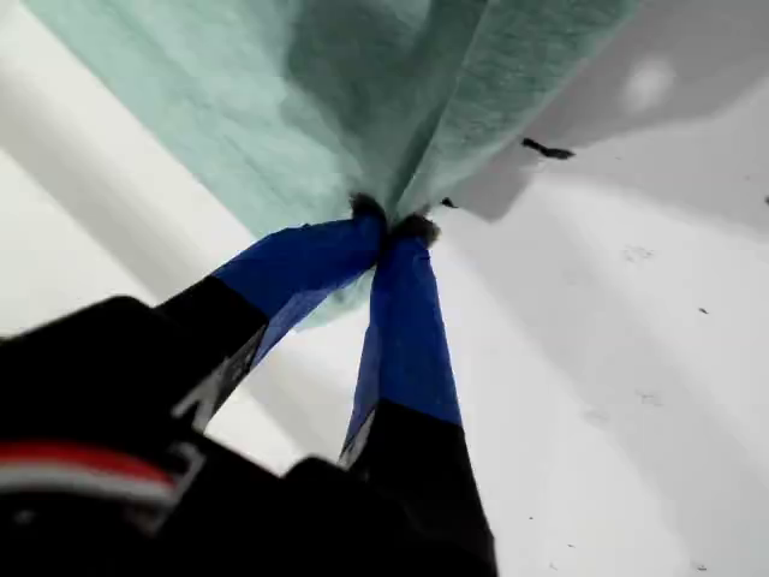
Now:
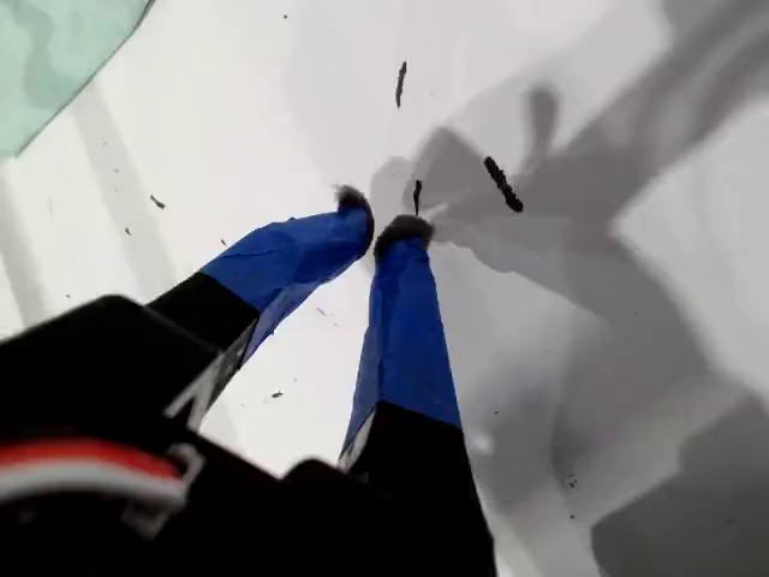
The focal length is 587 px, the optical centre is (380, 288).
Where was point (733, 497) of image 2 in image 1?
out of view
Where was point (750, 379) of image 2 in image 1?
out of view
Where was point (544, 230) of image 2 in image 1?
out of view
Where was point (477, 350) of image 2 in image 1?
out of view
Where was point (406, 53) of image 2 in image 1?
out of view
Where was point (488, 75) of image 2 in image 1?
out of view
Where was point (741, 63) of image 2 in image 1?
out of view
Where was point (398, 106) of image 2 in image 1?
out of view
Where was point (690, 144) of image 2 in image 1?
out of view
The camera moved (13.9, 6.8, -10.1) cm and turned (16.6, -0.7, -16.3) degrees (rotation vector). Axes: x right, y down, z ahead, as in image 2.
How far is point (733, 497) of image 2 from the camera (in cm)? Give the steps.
In image 1: out of view, so can't triangulate
Estimated depth: about 14.7 cm
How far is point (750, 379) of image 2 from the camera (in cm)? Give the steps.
In image 1: out of view, so can't triangulate
Estimated depth: about 13.8 cm
